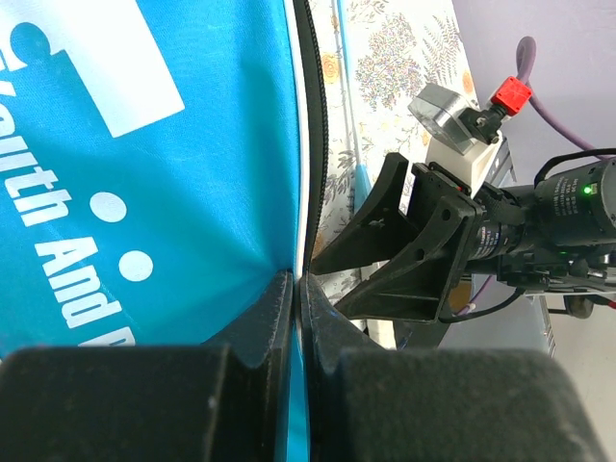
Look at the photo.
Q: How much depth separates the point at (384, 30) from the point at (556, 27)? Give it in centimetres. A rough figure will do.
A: 12 centimetres
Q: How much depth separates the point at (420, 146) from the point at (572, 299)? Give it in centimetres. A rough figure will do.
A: 112 centimetres
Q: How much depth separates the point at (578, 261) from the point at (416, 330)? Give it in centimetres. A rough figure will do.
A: 15 centimetres
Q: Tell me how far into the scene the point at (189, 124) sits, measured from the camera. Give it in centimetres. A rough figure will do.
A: 12 centimetres
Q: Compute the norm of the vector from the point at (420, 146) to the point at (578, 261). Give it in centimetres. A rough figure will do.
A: 23 centimetres
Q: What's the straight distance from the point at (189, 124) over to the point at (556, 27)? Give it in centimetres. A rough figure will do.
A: 65 centimetres
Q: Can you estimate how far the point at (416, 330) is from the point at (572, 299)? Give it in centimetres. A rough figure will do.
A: 153 centimetres
